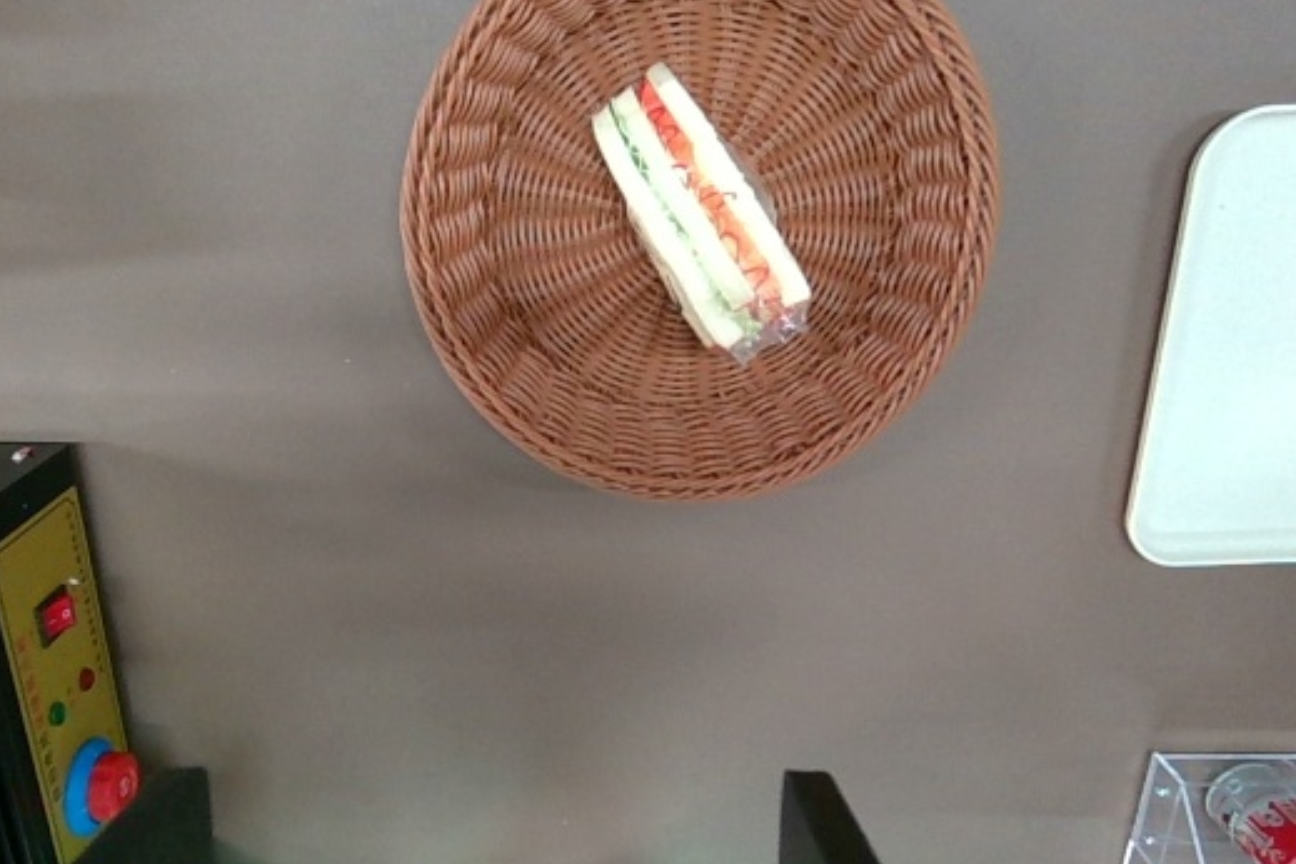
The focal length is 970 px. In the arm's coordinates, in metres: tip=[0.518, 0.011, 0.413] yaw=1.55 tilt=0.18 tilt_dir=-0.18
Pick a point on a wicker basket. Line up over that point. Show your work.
Wicker basket: at (822, 56)
Spot straight below the gripper: (568, 326)
Error right in the image ≈ 0.130 m
Error up in the image ≈ 0.137 m
Image right, in the arm's axes = (cos(yaw), sin(yaw)) = (cos(1.55), sin(1.55)) = (0.021, 1.000)
Image up, in the arm's axes = (-sin(yaw), cos(yaw)) = (-1.000, 0.021)
Move = error right × image right + error up × image up = 0.130 × (0.021, 1.000) + 0.137 × (-1.000, 0.021) = (-0.134, 0.133) m
New position = tip + move = (0.518, 0.011) + (-0.134, 0.133) = (0.384, 0.144) m
Distance to move = √((-0.134)² + 0.133²) = 0.189 m
Lined up before moving (within 0.02 m)? 0.189 ≥ 0.02, so no
